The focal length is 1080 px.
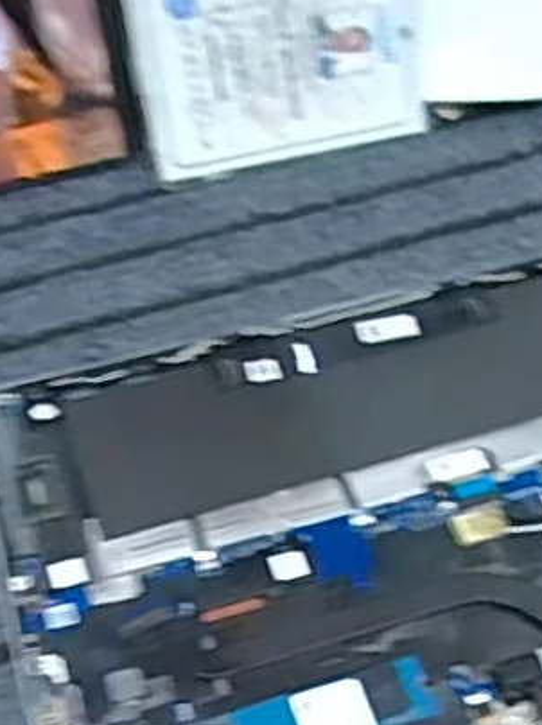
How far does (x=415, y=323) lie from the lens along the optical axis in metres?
0.46

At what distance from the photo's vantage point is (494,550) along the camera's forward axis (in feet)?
1.27

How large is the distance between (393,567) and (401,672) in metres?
0.04

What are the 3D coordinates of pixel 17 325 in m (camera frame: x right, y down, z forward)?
(-0.109, -0.014, 0.481)

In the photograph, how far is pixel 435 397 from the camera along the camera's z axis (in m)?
0.44

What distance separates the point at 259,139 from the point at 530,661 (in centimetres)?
29.3

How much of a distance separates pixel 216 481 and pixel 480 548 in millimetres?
104

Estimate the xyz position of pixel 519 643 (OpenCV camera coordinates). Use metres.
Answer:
(0.086, 0.097, 0.362)

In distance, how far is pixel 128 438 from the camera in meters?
0.43

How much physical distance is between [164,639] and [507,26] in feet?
1.15

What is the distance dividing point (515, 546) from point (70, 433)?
0.18 metres

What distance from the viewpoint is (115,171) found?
0.54 metres

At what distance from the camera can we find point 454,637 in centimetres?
36.3

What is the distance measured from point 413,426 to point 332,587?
8.5cm

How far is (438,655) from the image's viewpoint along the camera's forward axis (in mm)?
359

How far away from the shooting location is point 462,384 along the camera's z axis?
44.4 centimetres

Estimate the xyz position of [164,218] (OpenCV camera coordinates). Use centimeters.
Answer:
(-4.9, -6.5, 52.5)

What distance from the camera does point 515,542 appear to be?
38.7cm
